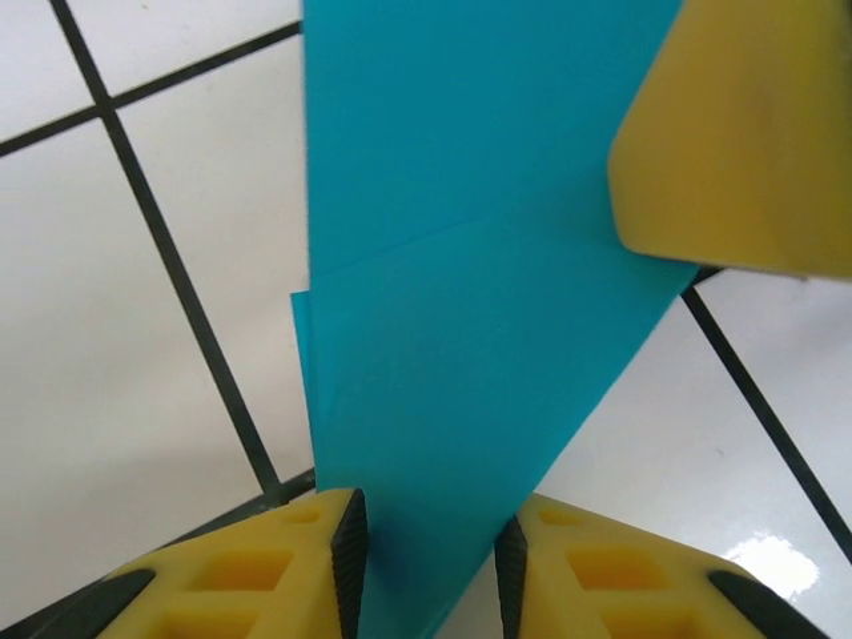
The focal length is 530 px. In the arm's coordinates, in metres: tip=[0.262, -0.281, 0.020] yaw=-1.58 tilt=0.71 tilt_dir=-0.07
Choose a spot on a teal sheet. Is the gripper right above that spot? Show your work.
Teal sheet: at (477, 306)
Spot straight below the gripper: (430, 511)
Offset right in the picture ~ 0.010 m
Offset up in the picture ~ 0.039 m
Picture right, in the arm's axes = (cos(yaw), sin(yaw)) = (cos(-1.58), sin(-1.58)) = (-0.009, -1.000)
Picture up, in the arm's axes = (-sin(yaw), cos(yaw)) = (1.000, -0.009)
Move = offset right * picture right + offset up * picture up = 0.010 * (-0.009, -1.000) + 0.039 * (1.000, -0.009) = (0.039, -0.010) m
Goal = tip + move = (0.262, -0.281) + (0.039, -0.010) = (0.301, -0.291) m
Distance to move = sqrt(0.039**2 + (-0.010)**2) = 0.040 m
Lined up (within 0.02 m)? 0.040 >= 0.02, so no
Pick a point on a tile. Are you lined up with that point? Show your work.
Tile: at (123, 458)
Spot straight below the gripper: (430, 511)
Offset right in the picture ~ -0.063 m
Offset up in the picture ~ 0.009 m
Picture right, in the arm's axes = (cos(yaw), sin(yaw)) = (cos(-1.58), sin(-1.58)) = (-0.009, -1.000)
Picture up, in the arm's axes = (-sin(yaw), cos(yaw)) = (1.000, -0.009)
Move = offset right * picture right + offset up * picture up = -0.063 * (-0.009, -1.000) + 0.009 * (1.000, -0.009) = (0.010, 0.063) m
Goal = tip + move = (0.262, -0.281) + (0.010, 0.063) = (0.272, -0.218) m
Distance to move = sqrt(0.010**2 + 0.063**2) = 0.064 m
Lined up (within 0.02 m)? 0.064 >= 0.02, so no
